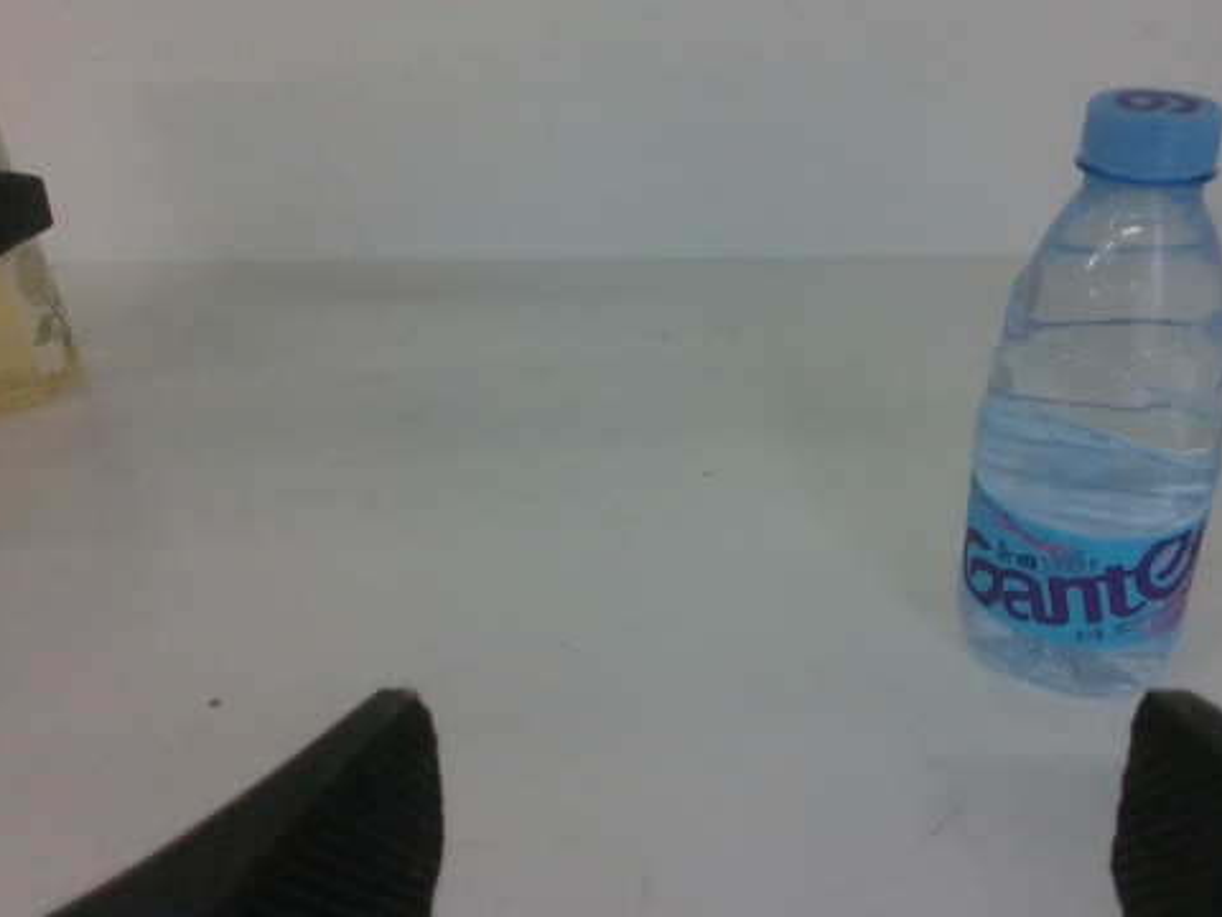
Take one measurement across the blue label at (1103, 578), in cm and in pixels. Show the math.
Actual size ≈ 6.2 cm
Endpoints: (963, 553), (1188, 593)
Size in pixels = √((1188 - 963)² + (593 - 553)²) = 229 px
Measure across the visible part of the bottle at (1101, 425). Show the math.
Actual size ≈ 16.7 cm
Endpoints: (1060, 689), (1154, 90)
Size in pixels = √((1154 - 1060)² + (689 - 90)²) = 606 px
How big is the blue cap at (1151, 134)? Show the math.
Actual size ≈ 2.9 cm
Endpoints: (1086, 127), (1218, 143)
Size in pixels = √((1218 - 1086)² + (143 - 127)²) = 133 px
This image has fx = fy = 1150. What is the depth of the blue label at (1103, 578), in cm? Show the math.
Depth = focal length · actual size / size in pixels = 1150 · 6.2 / 229 = 31.1 cm
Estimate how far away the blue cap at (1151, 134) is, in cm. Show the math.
Depth = focal length · actual size / size in pixels = 1150 · 2.9 / 133 = 25.1 cm
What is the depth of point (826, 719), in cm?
33.5
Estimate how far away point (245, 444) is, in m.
0.468
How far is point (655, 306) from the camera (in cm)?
58.6
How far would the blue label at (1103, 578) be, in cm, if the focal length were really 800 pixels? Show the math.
Depth = focal length · actual size / size in pixels = 800 · 6.2 / 229 = 21.7 cm
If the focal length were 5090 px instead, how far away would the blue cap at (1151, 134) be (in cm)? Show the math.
Depth = focal length · actual size / size in pixels = 5090 · 2.9 / 133 = 111.0 cm
